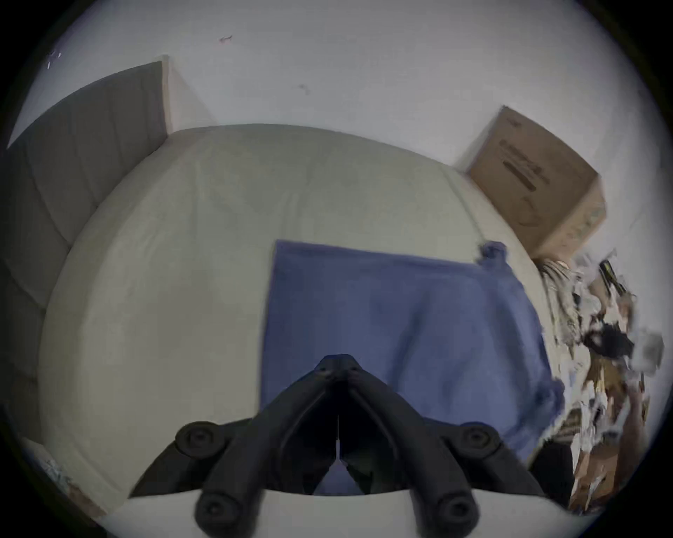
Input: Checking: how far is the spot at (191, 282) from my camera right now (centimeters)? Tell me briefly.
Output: 22.8cm.
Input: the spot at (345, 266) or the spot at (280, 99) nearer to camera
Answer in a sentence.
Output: The spot at (345, 266) is the nearer one.
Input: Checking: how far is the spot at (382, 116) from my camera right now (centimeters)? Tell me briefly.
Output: Maybe 66.1cm.
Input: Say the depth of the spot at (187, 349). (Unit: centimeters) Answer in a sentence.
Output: It's roughly 18.2cm from the lens.
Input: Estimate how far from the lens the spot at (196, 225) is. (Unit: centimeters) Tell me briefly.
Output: Maybe 28.3cm.
